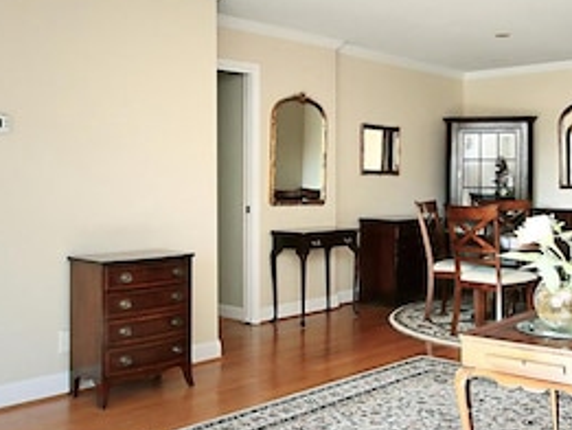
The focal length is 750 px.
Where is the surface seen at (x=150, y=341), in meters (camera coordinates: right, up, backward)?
(-0.74, -0.70, -4.24)

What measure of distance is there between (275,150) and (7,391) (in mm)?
3056

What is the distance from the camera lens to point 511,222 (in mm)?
7041

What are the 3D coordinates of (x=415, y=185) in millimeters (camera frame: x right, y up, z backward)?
(1378, 308, -7871)

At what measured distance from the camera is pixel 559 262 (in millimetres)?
2424

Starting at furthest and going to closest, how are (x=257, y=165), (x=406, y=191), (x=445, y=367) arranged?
1. (x=406, y=191)
2. (x=257, y=165)
3. (x=445, y=367)

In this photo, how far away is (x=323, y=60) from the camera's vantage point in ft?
22.3

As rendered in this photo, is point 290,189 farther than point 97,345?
Yes

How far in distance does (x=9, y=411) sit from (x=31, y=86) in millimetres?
1718

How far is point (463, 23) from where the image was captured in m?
5.95

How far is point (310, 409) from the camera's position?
12.6 ft

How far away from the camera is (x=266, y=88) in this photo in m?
6.34

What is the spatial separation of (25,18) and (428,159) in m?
4.79

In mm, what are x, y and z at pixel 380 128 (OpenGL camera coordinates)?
(945, 848, -7419)

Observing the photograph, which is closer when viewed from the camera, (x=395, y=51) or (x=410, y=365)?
(x=410, y=365)

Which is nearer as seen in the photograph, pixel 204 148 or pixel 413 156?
pixel 204 148

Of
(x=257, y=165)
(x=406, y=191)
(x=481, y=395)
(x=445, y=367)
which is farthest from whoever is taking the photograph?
(x=406, y=191)

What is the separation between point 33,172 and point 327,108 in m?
3.17

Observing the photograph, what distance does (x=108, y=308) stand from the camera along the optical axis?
4096 millimetres

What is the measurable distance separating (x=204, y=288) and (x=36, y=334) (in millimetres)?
1160

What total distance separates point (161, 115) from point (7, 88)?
94 centimetres

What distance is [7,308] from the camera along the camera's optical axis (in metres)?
4.17

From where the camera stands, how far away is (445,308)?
266 inches
